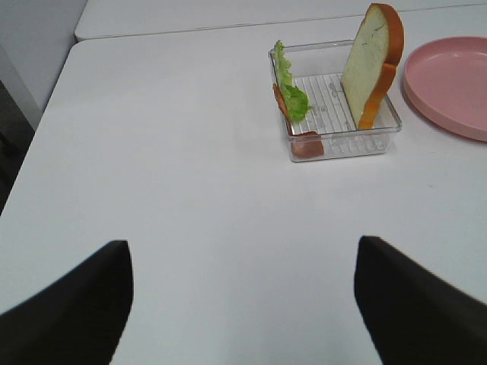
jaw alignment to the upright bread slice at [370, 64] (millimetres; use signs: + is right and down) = [162, -25]
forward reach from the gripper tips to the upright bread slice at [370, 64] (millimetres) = 370
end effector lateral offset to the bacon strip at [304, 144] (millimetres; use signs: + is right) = 80
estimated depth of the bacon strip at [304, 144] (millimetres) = 451
